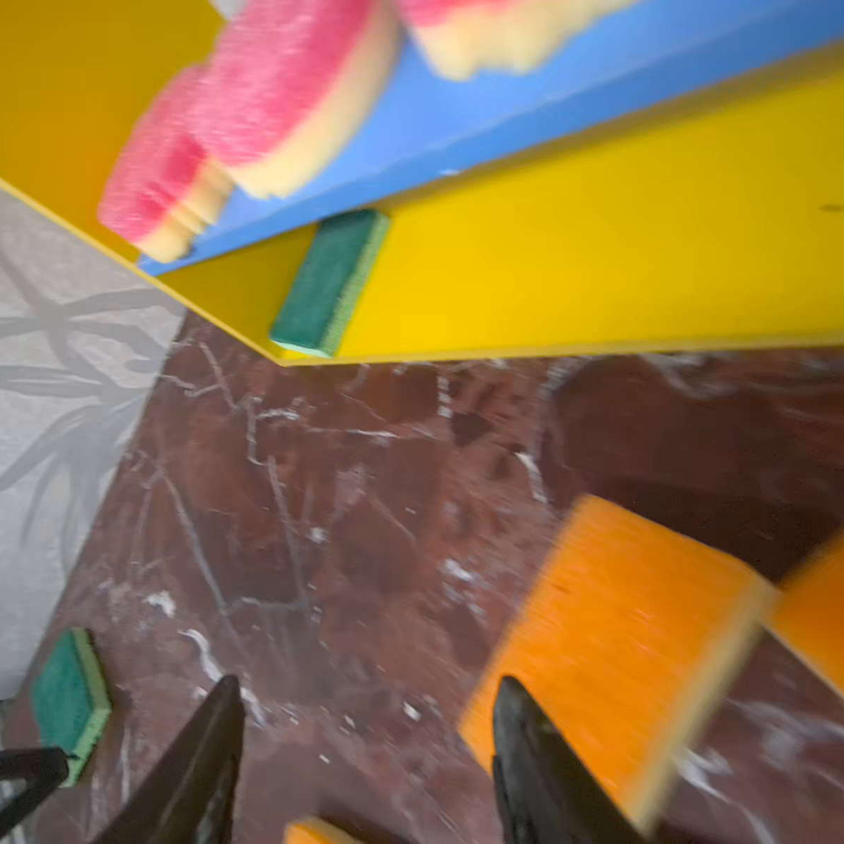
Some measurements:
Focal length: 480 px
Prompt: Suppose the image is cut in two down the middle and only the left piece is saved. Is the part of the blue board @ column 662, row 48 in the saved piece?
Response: no

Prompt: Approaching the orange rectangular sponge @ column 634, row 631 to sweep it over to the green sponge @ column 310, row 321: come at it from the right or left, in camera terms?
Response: right

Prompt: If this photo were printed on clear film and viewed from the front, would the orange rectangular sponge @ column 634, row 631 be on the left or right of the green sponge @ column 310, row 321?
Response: right

